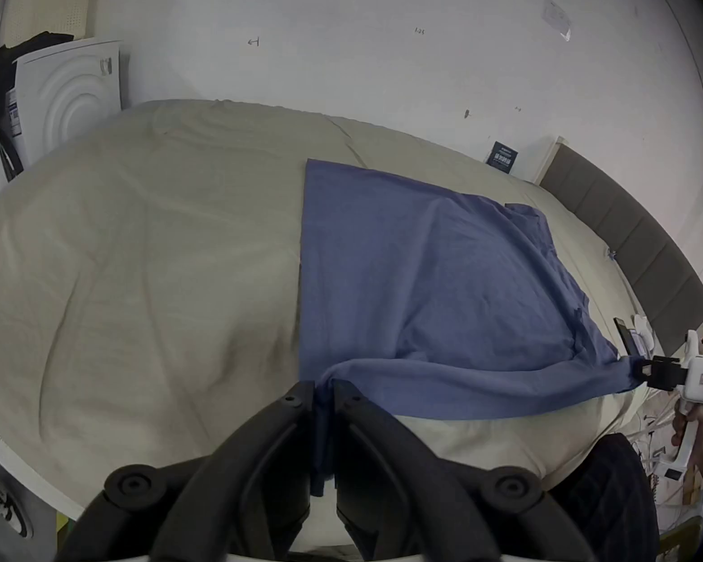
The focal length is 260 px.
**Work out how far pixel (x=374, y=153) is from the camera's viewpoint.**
58.6 cm

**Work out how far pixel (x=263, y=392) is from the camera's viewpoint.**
17.1 cm

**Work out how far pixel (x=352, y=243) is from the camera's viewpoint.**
30.8 cm

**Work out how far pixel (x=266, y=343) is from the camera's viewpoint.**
19.8 cm

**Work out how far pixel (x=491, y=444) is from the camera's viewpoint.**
19.4 cm

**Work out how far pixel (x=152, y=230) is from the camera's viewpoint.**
23.4 cm

